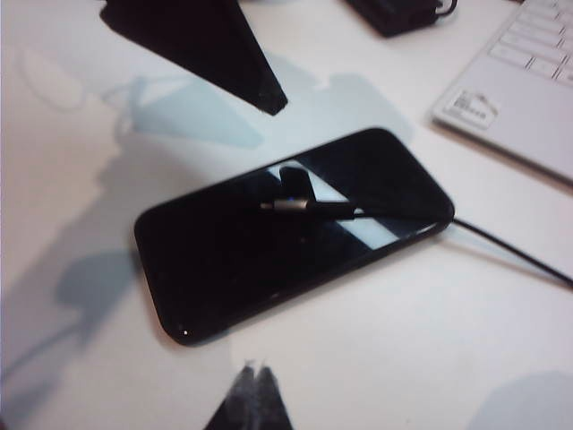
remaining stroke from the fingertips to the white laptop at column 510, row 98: 217 millimeters
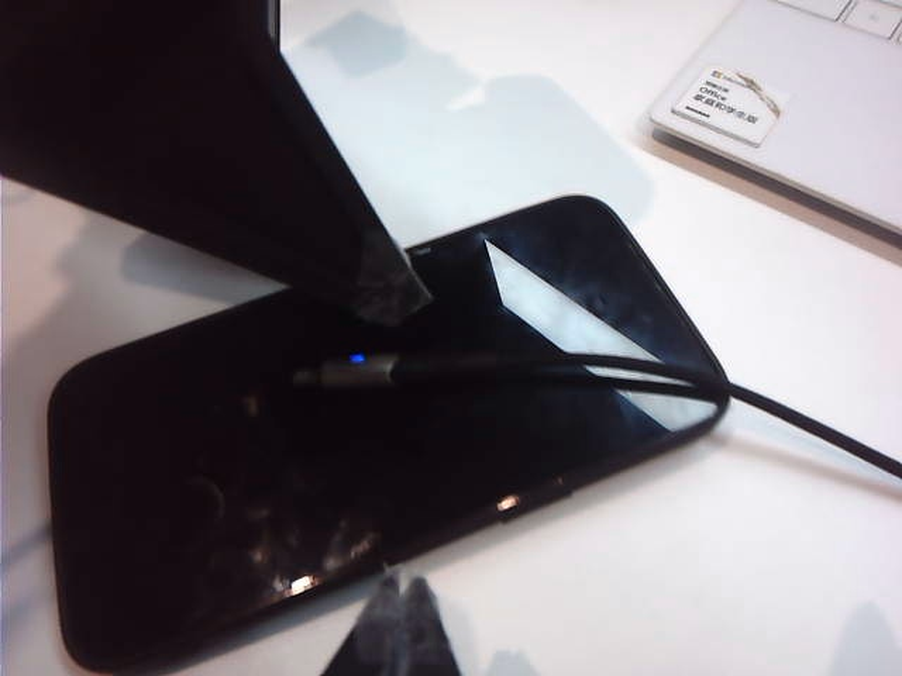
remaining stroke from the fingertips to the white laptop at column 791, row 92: 169 millimeters
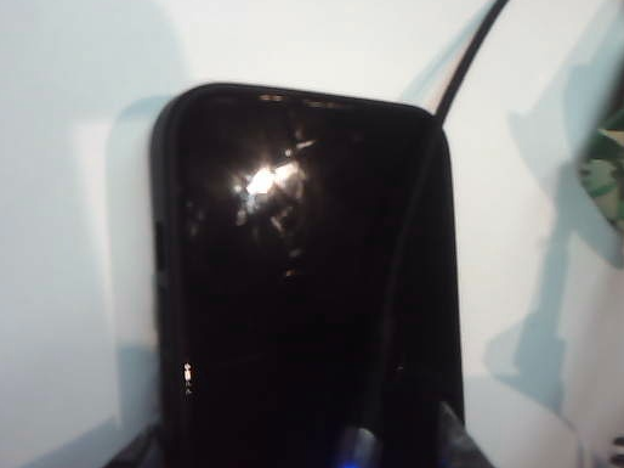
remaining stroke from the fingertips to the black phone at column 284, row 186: 41 millimeters
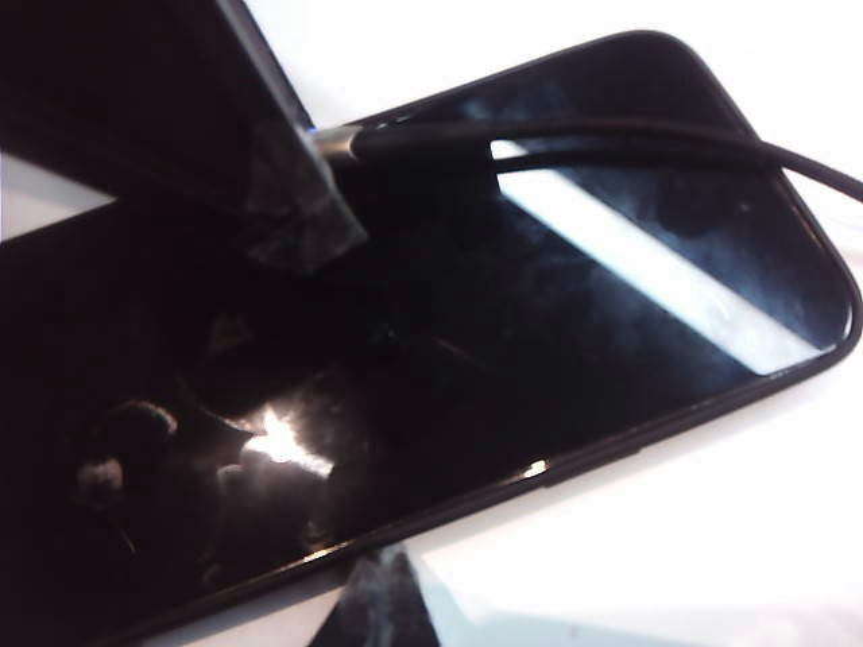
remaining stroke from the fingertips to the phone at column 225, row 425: 16 millimeters
